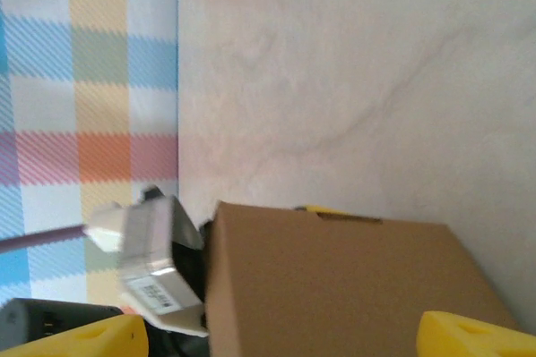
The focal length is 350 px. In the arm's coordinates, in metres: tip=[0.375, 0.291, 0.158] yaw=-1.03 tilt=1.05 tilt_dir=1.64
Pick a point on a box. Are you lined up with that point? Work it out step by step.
Box: at (318, 298)
Where the gripper would land if lowered straight down: (531, 258)
Error right in the picture ≈ -0.028 m
Error up in the picture ≈ -0.005 m
Picture right, in the arm's axes = (cos(yaw), sin(yaw)) = (cos(-1.03), sin(-1.03)) = (0.515, -0.857)
Picture up, in the arm's axes = (-sin(yaw), cos(yaw)) = (0.857, 0.515)
Move = error right × picture right + error up × picture up = -0.028 × (0.515, -0.857) + (-0.005) × (0.857, 0.515) = (-0.019, 0.021) m
New position = tip + move = (0.375, 0.291) + (-0.019, 0.021) = (0.356, 0.312) m
Length of the move = √((-0.019)² + 0.021²) = 0.028 m
Lined up (within 0.02 m)? 0.028 ≥ 0.02, so no
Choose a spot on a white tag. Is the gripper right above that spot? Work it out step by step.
White tag: at (149, 291)
Where the gripper would land if lowered straight down: (531, 258)
Error right in the picture ≈ -0.076 m
Error up in the picture ≈ -0.006 m
Picture right, in the arm's axes = (cos(yaw), sin(yaw)) = (cos(-1.03), sin(-1.03)) = (0.515, -0.857)
Picture up, in the arm's axes = (-sin(yaw), cos(yaw)) = (0.857, 0.515)
Move = error right × picture right + error up × picture up = -0.076 × (0.515, -0.857) + (-0.006) × (0.857, 0.515) = (-0.044, 0.062) m
New position = tip + move = (0.375, 0.291) + (-0.044, 0.062) = (0.331, 0.353) m
Length of the move = √((-0.044)² + 0.062²) = 0.076 m
Lined up (within 0.02 m)? 0.076 ≥ 0.02, so no
